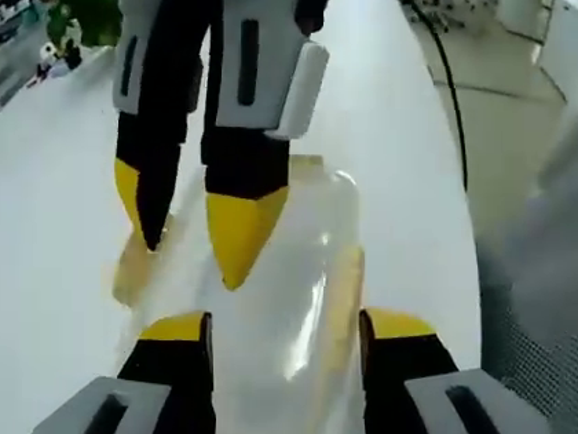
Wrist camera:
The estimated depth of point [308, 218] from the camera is 247 millimeters.
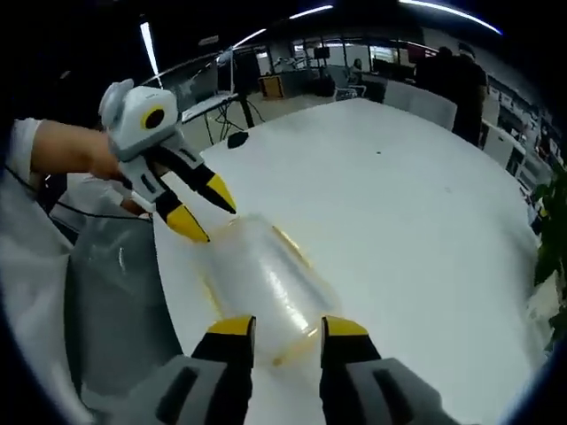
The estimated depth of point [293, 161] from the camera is 457 millimeters.
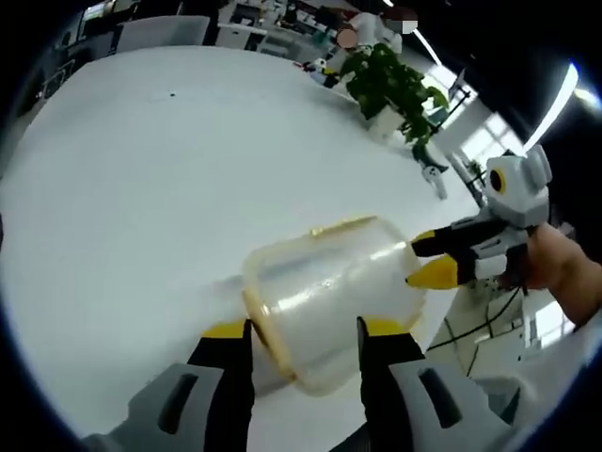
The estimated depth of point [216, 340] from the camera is 74 millimeters.
